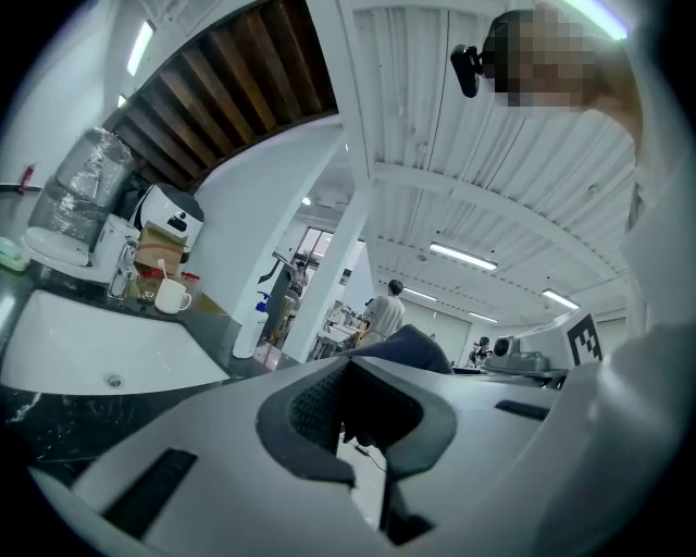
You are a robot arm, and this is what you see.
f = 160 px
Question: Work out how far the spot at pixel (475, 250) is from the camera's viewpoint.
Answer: 254.6 cm

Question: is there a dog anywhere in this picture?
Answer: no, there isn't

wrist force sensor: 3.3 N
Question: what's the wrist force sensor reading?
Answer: the wrist force sensor reads 3.3 N.

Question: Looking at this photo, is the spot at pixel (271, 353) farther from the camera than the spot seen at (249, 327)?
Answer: Yes

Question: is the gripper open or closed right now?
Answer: it looks open

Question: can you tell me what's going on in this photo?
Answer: it's a fisheye view over a pale gripper in a bright white room, with a sink and a white mug on a dark counter to the left, wooden stairs above, and a few people around.

